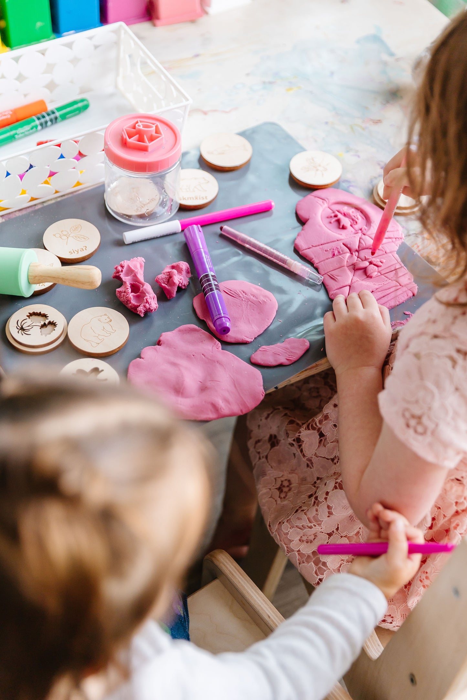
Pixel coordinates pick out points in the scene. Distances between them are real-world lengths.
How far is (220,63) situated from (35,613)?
0.95 meters

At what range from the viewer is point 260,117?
0.94 metres

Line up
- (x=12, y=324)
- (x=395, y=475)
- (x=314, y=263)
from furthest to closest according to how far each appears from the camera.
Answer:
(x=314, y=263) > (x=12, y=324) > (x=395, y=475)

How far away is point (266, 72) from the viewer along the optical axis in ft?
3.31

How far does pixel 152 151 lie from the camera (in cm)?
67

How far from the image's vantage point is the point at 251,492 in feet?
3.60

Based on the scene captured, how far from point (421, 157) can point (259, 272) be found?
28 cm

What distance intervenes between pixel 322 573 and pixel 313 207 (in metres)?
0.48

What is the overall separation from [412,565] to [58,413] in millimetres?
330

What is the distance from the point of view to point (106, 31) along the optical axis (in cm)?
84

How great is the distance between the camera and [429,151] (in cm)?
46

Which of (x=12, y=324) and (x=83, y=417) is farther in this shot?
(x=12, y=324)

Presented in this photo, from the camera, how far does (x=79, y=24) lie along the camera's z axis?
0.94 meters

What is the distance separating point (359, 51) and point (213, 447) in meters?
0.82

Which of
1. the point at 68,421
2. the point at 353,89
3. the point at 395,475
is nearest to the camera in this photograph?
the point at 68,421

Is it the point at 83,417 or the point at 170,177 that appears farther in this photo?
the point at 170,177

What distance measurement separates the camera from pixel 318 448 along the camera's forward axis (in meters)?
0.71

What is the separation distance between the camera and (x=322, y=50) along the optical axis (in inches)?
41.9

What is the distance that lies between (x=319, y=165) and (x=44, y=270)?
1.46ft

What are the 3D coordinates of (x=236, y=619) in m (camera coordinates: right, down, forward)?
(0.00, 0.33, 0.67)

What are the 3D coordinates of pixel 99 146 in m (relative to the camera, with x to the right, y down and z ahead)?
(-0.17, -0.27, 0.72)

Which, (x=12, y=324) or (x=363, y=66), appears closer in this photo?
(x=12, y=324)

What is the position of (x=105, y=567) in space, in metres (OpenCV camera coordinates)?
(-0.08, 0.14, 0.35)
